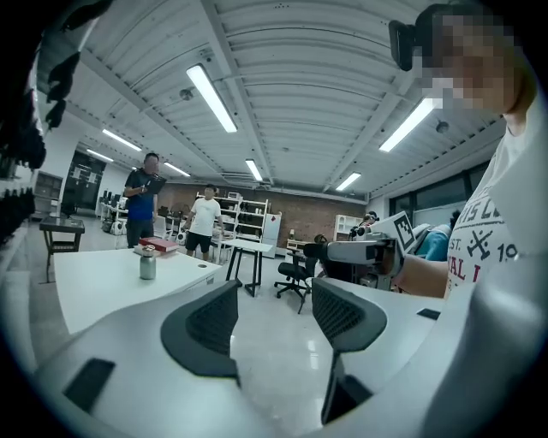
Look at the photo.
how about the point at column 300, row 206, is it farther than 3.3 metres from the camera
(Y/N) Y
Tell me: the point at column 277, row 169 or the point at column 287, row 210, which is nearer the camera? The point at column 277, row 169
What depth does the camera see the point at column 342, row 164 at? A rough figure will do. Around 2.7 metres
Find the real distance, not the image one, between the point at column 287, row 210 and the point at column 201, row 160. A rough figure will do. Around 3.3 metres
